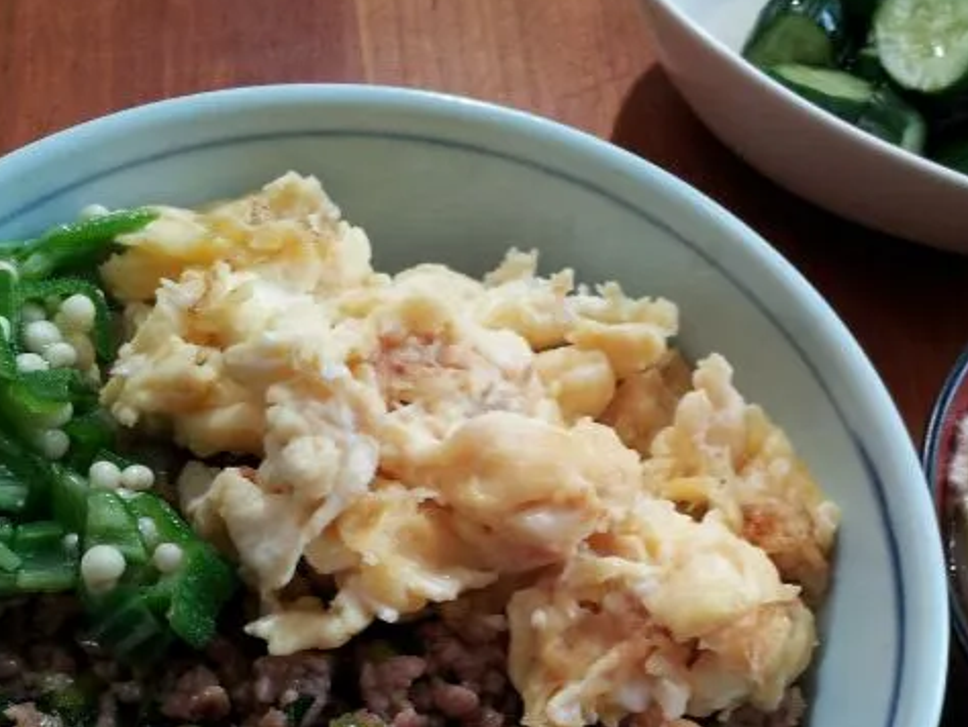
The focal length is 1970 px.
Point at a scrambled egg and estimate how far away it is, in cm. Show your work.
Pixel: (476, 462)
Endpoints: (109, 278), (813, 634)
Size in the image = √((813 - 109)² + (634 - 278)²) = 789 px
Real size ≈ 11.3 cm
Distance = focal length · real size / size in the image = 1970 · 11.3 / 789 = 28.2 cm
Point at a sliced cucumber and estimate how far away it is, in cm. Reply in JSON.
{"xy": [936, 31], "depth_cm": 38.5}
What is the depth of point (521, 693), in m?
0.280
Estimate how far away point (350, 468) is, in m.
0.276
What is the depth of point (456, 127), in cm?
30.6
